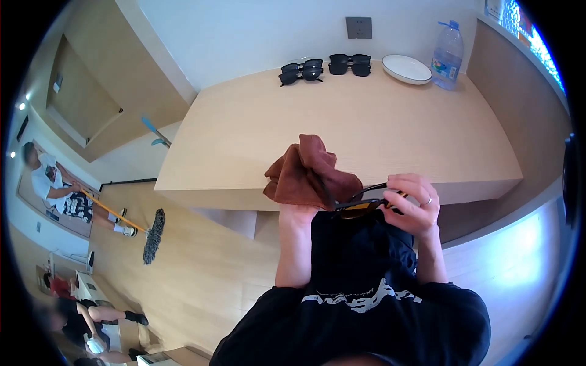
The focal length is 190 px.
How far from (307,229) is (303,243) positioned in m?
0.030

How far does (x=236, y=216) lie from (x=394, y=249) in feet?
2.242

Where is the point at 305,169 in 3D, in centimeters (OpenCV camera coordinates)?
(2.2, -1.8, 28.5)

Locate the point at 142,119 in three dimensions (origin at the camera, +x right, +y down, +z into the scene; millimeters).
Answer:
(-676, -284, 617)

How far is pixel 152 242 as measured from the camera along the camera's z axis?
122.7 centimetres

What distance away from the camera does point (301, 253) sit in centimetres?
31.6

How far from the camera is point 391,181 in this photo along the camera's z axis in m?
0.238

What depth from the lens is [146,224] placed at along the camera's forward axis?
4.622 feet

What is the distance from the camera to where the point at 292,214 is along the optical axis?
28.4cm

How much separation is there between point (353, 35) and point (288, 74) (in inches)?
10.12

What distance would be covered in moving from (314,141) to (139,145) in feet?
4.886

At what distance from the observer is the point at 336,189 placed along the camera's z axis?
0.250 meters

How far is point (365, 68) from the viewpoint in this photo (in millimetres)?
481

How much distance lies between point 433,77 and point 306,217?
1.923 ft

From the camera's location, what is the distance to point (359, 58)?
1.611 feet

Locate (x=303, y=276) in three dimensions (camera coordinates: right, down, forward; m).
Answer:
(0.024, 0.188, 0.339)

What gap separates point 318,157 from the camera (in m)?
0.240
